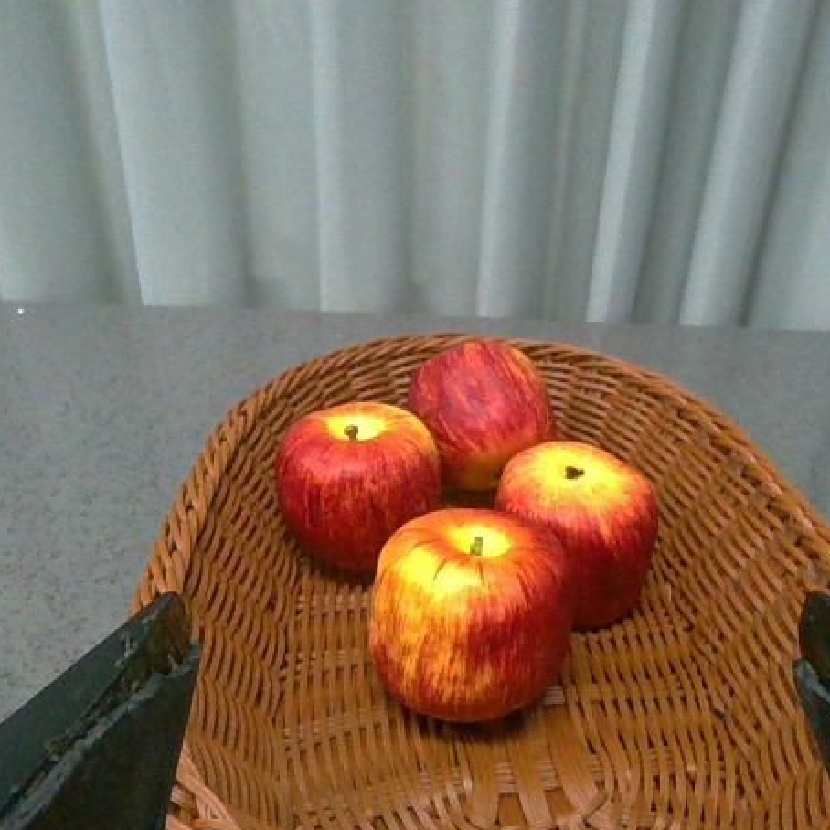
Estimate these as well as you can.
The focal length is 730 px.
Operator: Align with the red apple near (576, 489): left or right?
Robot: right
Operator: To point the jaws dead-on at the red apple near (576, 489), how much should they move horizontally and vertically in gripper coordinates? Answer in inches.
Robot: right: 2.1 in, down: 3.3 in
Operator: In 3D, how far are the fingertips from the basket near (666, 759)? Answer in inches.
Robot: ~7.1 in
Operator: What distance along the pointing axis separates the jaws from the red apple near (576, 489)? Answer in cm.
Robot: ~15.8 cm
